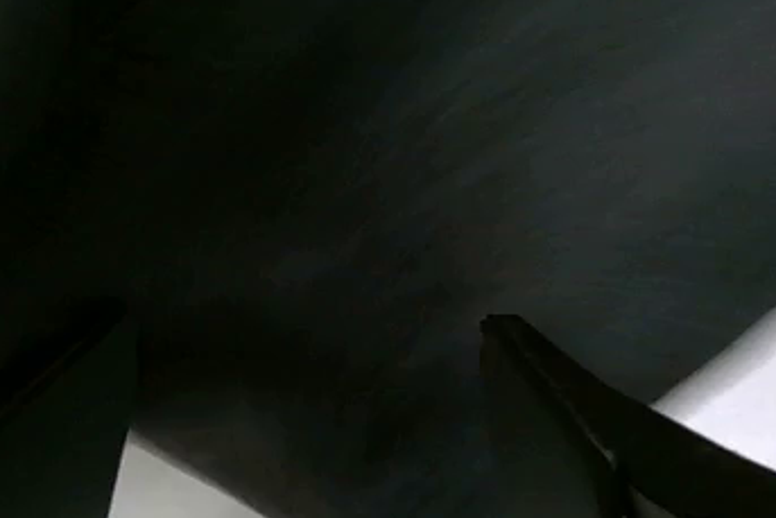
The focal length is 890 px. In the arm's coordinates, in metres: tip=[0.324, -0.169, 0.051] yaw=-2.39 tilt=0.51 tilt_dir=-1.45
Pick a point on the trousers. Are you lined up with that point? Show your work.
Trousers: pixel (489, 21)
Going straight down, the gripper lands at: (270, 268)
Gap right in the picture ≈ 0.043 m
Gap up in the picture ≈ 0.042 m
Picture right, in the arm's axes = (cos(yaw), sin(yaw)) = (cos(-2.39), sin(-2.39)) = (-0.731, -0.683)
Picture up, in the arm's axes = (-sin(yaw), cos(yaw)) = (0.683, -0.731)
Move = gap right × picture right + gap up × picture up = 0.043 × (-0.731, -0.683) + 0.042 × (0.683, -0.731) = (-0.003, -0.060) m
New position = tip + move = (0.324, -0.169) + (-0.003, -0.060) = (0.321, -0.229) m
Distance to move = √((-0.003)² + (-0.060)²) = 0.060 m
Lined up (within 0.02 m)? 0.060 ≥ 0.02, so no
